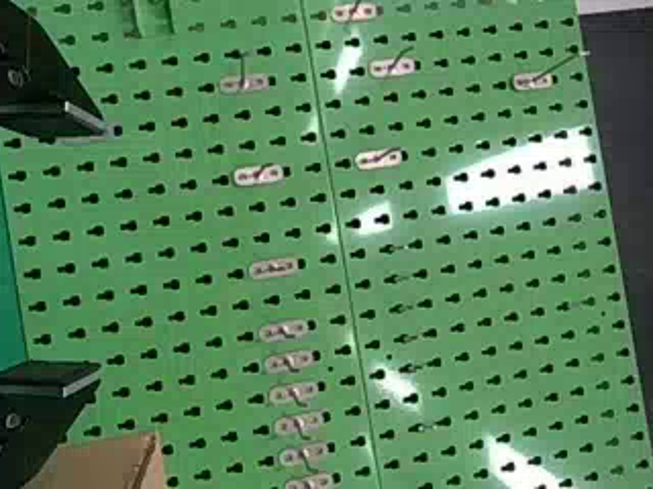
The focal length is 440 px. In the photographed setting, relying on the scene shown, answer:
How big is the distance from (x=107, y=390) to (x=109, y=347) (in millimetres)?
73

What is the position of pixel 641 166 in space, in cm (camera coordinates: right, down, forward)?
(68.1, -17.0, 100.5)

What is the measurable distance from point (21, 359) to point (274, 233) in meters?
0.473

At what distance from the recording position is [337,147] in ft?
2.641

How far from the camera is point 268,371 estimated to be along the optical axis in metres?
0.769

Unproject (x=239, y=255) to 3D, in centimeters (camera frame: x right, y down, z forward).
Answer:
(-15.3, 2.0, 76.4)

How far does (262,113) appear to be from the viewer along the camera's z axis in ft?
2.559

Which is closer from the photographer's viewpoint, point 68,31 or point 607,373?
point 68,31

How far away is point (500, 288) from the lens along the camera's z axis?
86.4 centimetres

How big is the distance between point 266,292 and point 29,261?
1.312 feet

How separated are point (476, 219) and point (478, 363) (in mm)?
272

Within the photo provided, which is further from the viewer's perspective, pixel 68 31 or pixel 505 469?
pixel 505 469

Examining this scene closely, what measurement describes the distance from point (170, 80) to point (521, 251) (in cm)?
72.0

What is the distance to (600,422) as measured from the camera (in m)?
0.891

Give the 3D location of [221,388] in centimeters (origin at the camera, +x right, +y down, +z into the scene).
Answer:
(-18.4, 25.1, 75.3)

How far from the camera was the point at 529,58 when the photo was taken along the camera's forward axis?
88.8 cm

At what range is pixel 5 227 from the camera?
69.1 centimetres

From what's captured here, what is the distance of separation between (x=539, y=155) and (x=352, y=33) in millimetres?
430

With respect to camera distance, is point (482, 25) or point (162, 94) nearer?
point (162, 94)

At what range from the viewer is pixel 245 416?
759 mm

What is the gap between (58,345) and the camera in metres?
0.701
